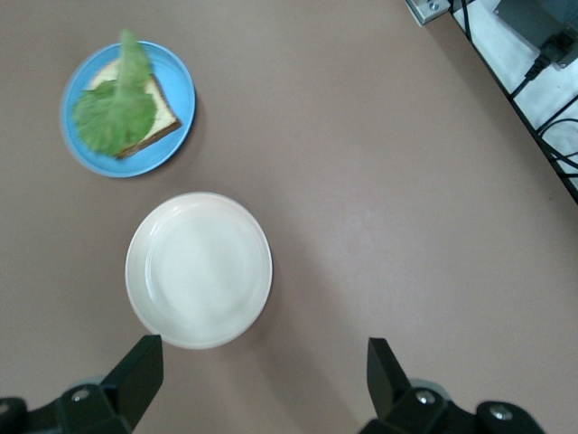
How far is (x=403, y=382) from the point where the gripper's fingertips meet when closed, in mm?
69

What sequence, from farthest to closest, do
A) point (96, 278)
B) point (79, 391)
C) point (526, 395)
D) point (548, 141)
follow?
point (96, 278) > point (548, 141) > point (526, 395) > point (79, 391)

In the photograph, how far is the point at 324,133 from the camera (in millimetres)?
477

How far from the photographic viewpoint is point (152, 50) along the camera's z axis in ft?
1.623

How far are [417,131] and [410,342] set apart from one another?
0.893ft

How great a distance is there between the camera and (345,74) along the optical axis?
0.483m

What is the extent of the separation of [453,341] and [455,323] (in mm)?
22

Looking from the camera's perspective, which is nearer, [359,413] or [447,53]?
[359,413]

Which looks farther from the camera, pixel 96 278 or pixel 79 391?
pixel 96 278

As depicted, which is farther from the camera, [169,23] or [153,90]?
[169,23]

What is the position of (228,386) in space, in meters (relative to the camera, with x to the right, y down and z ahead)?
(-0.081, 0.218, 0.452)

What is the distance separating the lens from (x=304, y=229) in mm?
466

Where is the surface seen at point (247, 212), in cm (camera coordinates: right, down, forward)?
(-5.7, -0.7, 45.7)

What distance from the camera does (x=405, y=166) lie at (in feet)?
1.510

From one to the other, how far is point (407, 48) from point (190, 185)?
356 millimetres

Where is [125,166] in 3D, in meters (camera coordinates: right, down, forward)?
(-0.234, -0.073, 0.493)

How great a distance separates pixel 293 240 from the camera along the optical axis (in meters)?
0.466

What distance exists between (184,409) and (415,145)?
463 millimetres

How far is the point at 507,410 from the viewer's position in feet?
0.312

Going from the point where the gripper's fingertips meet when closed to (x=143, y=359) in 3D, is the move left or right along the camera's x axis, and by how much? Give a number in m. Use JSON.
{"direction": "left", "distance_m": 0.045}

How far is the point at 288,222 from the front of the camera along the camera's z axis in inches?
18.46

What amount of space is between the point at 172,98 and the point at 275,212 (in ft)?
0.725

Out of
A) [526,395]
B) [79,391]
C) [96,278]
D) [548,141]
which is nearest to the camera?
[79,391]

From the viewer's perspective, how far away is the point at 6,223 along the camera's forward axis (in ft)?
1.693

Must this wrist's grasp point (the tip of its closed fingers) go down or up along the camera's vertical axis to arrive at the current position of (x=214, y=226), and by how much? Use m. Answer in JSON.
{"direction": "up", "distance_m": 0.049}

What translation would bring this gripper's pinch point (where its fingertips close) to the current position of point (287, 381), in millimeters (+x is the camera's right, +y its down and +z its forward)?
(6, 147, 280)

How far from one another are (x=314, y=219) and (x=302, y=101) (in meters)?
0.165
